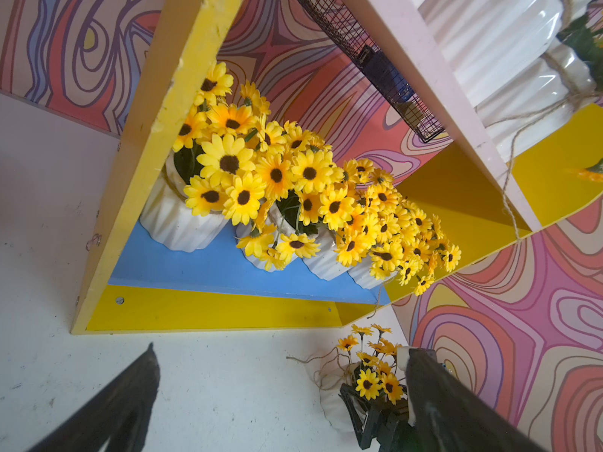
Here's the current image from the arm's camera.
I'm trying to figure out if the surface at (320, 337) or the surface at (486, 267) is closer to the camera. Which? Looking at the surface at (320, 337) and the surface at (486, 267), what sits nearer the lens is the surface at (320, 337).
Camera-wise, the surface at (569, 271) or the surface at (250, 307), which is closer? The surface at (569, 271) and the surface at (250, 307) differ in depth, and the closer of them is the surface at (250, 307).
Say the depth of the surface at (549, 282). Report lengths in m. From the viewpoint of this photo, the surface at (549, 282) is 0.667 m away.
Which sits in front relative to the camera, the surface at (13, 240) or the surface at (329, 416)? Checking the surface at (13, 240) against the surface at (329, 416), the one with less depth is the surface at (13, 240).
